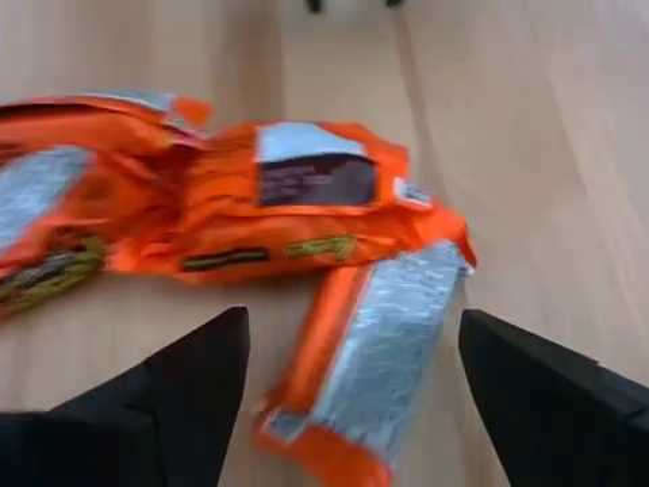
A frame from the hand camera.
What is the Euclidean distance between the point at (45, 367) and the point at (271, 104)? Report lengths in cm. The point at (45, 367) and the point at (271, 104) are 10.3cm apart.
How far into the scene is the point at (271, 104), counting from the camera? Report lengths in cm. The point at (271, 104) lies at roughly 14.9cm from the camera.
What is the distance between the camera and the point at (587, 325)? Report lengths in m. The z-distance from the camera to the point at (587, 325) is 0.126m.
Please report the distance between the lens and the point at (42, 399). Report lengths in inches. The z-distance from the camera to the point at (42, 399) is 4.3in.
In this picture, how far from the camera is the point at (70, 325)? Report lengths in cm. The distance from the camera to the point at (70, 325) is 11.6cm.
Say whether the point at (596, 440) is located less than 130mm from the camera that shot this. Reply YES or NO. YES
